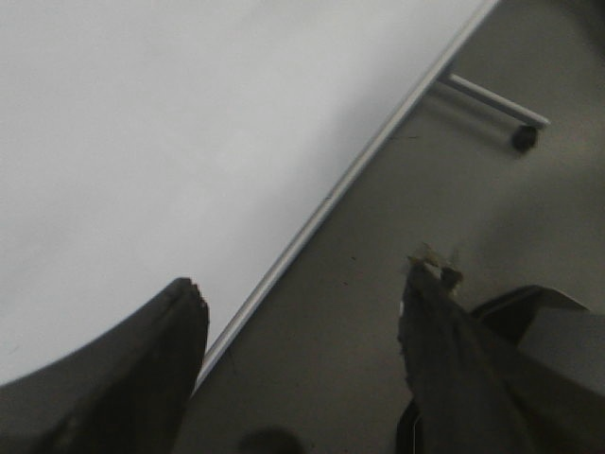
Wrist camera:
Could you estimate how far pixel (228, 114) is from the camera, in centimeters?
~39.9 centimeters.
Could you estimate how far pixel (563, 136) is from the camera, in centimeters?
~123.3 centimeters.
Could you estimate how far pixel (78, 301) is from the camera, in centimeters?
~35.8 centimeters.
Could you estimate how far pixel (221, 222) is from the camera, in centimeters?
~42.2 centimeters.
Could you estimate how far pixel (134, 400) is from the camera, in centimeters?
~8.1 centimeters.
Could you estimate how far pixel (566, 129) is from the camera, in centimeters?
~123.9 centimeters.
